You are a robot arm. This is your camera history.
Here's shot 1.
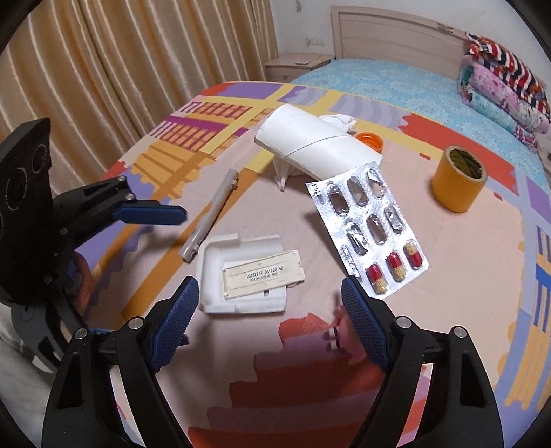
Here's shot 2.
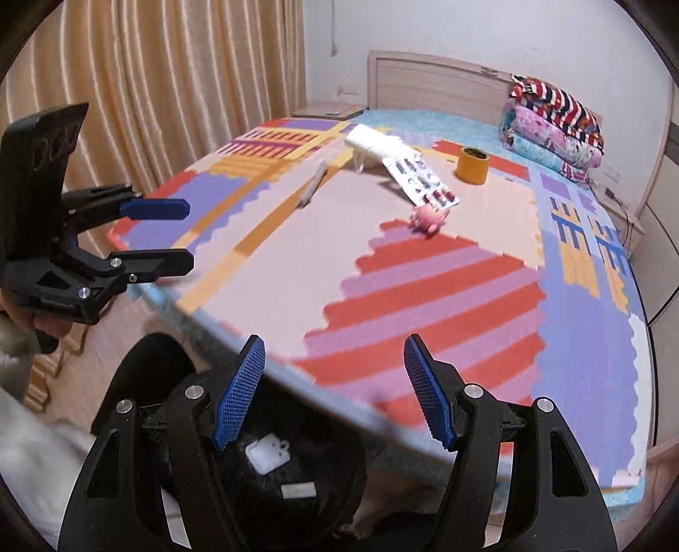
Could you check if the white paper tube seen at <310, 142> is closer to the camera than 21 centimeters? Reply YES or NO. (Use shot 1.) YES
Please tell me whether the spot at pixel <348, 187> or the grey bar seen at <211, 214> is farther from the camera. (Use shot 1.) grey bar seen at <211, 214>
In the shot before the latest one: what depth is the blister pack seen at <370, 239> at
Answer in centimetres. 13.7
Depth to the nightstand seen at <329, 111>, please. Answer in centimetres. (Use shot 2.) 172.4
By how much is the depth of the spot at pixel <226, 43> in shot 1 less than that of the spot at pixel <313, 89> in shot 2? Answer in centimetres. 70.9
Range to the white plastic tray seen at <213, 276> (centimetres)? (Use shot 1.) 15.4
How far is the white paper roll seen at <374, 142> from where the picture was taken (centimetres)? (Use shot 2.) 31.2
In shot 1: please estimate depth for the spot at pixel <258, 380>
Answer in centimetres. 11.2
